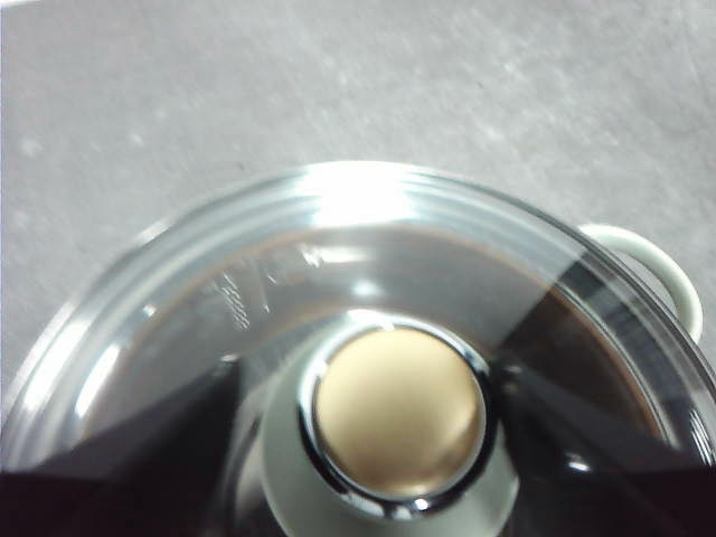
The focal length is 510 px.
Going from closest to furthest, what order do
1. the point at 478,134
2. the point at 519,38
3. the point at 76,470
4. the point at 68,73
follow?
the point at 76,470, the point at 478,134, the point at 68,73, the point at 519,38

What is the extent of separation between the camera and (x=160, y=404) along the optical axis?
10.3 cm

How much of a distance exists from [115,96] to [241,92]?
0.346 ft

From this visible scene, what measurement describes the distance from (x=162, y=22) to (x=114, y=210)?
0.716ft

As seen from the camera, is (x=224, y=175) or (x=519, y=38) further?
(x=519, y=38)

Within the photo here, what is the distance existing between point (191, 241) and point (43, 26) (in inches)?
16.68

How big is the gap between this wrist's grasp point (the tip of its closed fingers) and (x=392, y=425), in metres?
0.021

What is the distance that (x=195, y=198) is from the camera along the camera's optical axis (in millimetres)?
379

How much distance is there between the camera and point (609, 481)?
0.082 meters

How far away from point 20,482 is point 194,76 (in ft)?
1.459

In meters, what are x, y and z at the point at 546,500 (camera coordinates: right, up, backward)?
(0.037, -0.047, -0.105)

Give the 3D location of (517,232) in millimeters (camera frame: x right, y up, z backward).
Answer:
(63, 15, -211)

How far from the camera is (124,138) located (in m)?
0.410

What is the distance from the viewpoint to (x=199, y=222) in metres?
0.208

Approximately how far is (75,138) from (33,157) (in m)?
0.034

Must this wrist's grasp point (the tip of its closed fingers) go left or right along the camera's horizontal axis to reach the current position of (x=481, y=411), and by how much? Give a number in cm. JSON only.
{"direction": "right", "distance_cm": 2.6}

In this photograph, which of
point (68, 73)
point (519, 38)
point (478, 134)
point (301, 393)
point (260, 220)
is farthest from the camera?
point (519, 38)

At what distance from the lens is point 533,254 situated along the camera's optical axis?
8.23 inches

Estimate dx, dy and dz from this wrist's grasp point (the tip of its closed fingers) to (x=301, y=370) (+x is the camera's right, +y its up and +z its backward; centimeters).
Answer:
(-1.7, 0.0, -0.1)

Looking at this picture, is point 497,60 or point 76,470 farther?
point 497,60

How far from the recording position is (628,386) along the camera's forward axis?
0.191m

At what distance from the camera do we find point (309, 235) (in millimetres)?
215

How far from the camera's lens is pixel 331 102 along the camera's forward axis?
0.436 metres

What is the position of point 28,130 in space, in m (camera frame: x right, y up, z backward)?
(-0.275, 0.113, -0.415)

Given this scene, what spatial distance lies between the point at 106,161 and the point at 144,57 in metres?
0.121

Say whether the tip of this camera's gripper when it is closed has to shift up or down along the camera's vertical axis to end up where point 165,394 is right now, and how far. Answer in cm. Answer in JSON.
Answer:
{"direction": "down", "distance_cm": 2.3}

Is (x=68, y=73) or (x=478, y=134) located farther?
(x=68, y=73)
